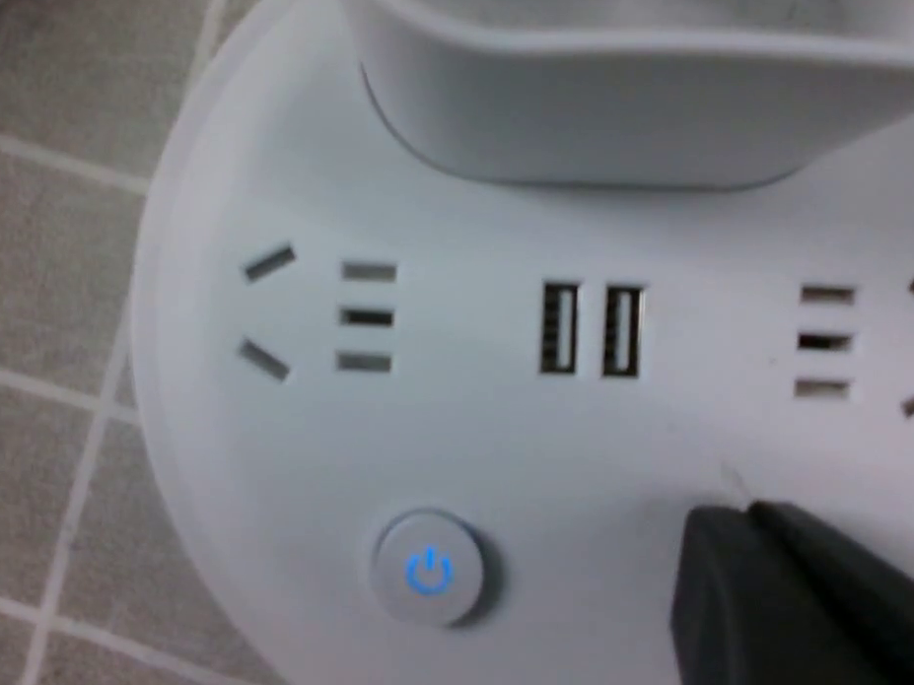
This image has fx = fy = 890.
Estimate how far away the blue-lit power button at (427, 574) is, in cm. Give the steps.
Real size: about 1.5 cm
Edge pixels: (418, 623), (440, 512)
Apparent size = sqrt((440 - 418)^2 + (623 - 512)^2) = 113 px
Distance = focal length * real size / apparent size = 890 * 1.5 / 113 = 11.8 cm
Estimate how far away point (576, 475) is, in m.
0.123
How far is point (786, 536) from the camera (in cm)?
10.0
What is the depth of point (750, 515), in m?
0.106
